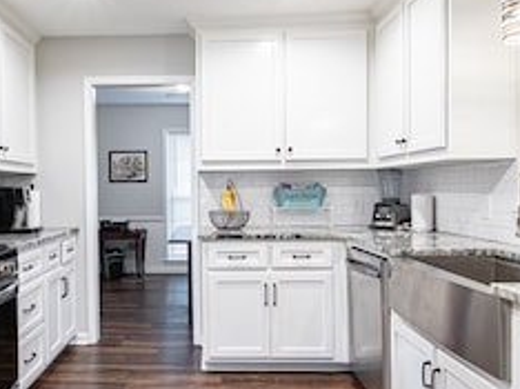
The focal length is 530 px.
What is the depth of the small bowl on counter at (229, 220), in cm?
392.8
